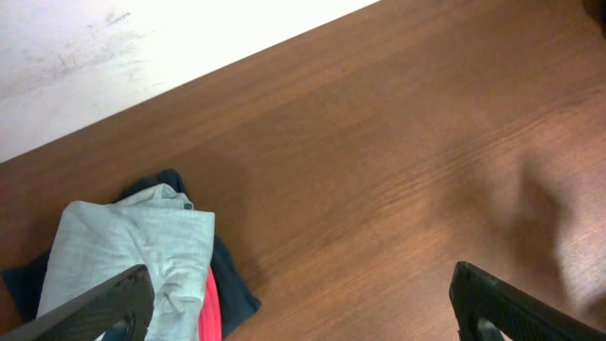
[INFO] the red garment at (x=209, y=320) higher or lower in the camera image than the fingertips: Lower.
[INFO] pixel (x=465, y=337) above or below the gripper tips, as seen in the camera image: Below.
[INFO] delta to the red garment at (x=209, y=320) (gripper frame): Left: 12 cm / down: 26 cm / forward: 19 cm.
